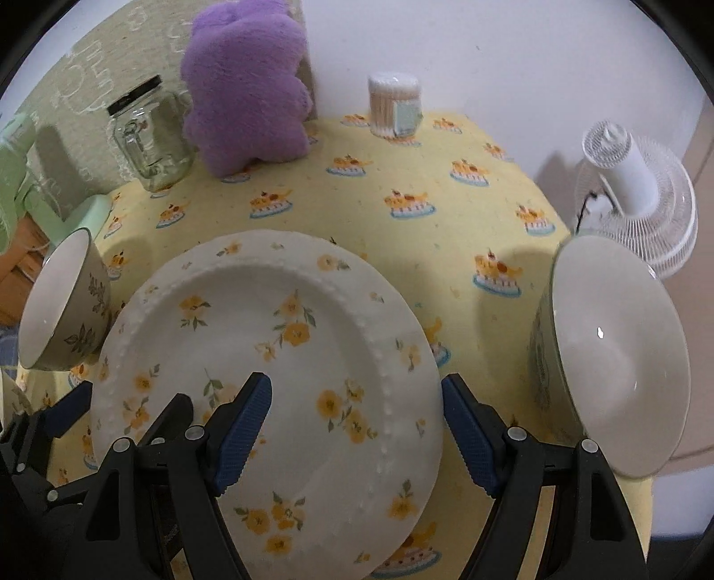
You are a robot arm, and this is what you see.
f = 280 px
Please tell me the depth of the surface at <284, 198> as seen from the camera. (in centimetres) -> approximately 21.6 centimeters
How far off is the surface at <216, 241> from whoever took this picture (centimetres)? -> approximately 15.6 centimeters
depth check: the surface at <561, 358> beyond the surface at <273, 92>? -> no
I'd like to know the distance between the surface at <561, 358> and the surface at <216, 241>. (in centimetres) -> approximately 18.9 centimeters
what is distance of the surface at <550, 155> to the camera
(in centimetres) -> approximately 37.9 centimeters
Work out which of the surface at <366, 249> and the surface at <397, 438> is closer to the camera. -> the surface at <397, 438>
